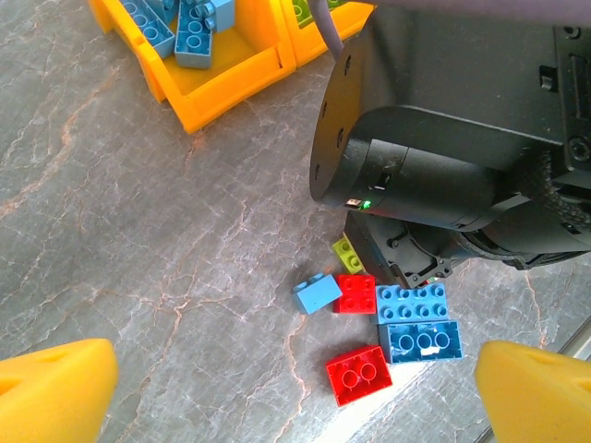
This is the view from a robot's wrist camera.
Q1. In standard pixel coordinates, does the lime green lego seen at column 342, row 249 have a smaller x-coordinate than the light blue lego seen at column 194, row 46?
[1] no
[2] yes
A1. 1

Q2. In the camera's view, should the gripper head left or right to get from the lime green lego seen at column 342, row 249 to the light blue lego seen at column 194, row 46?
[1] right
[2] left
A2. 2

